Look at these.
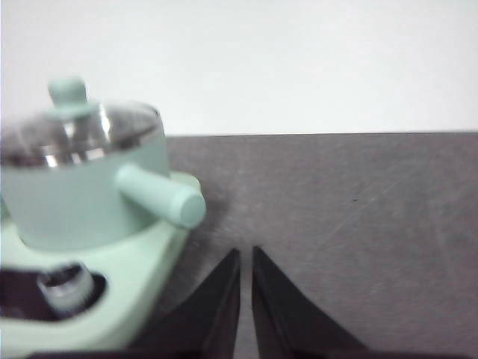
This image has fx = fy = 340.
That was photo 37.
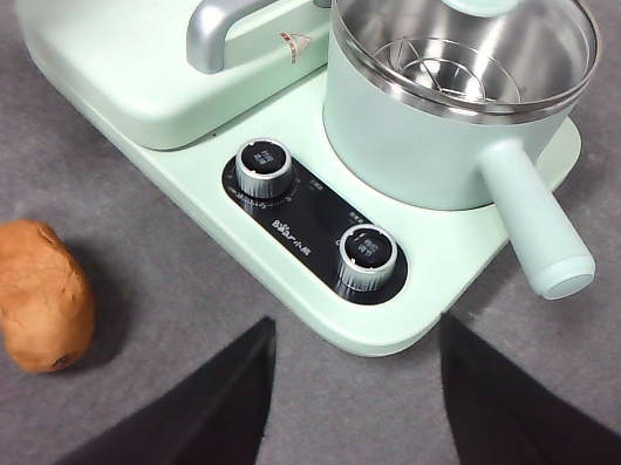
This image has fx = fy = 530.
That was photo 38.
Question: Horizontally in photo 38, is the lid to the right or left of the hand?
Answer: right

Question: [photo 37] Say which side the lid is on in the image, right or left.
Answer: left

